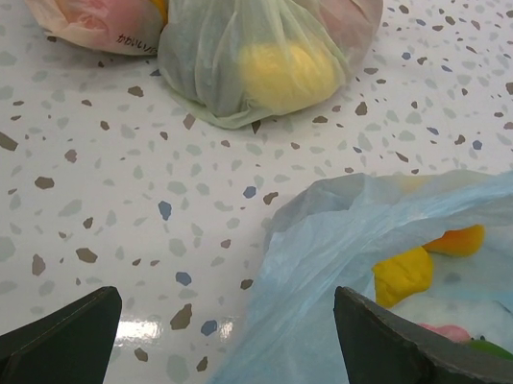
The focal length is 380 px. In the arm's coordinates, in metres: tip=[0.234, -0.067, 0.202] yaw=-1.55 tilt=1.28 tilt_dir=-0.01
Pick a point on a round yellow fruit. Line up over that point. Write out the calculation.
Round yellow fruit: pixel (292, 77)
Going straight down, the gripper lands at: (213, 356)
Gap right in the picture ≈ 0.065 m
Gap up in the picture ≈ 0.245 m
Picture right, in the arm's axes = (cos(yaw), sin(yaw)) = (cos(-1.55), sin(-1.55)) = (0.021, -1.000)
Picture up, in the arm's axes = (-sin(yaw), cos(yaw)) = (1.000, 0.021)
Move = gap right · picture right + gap up · picture up = 0.065 · (0.021, -1.000) + 0.245 · (1.000, 0.021) = (0.246, -0.060) m
Goal = tip + move = (0.234, -0.067) + (0.246, -0.060) = (0.480, -0.127) m
Distance to move = √(0.246² + (-0.060)²) = 0.253 m
Lined up before moving (within 0.02 m)? 0.253 ≥ 0.02, so no
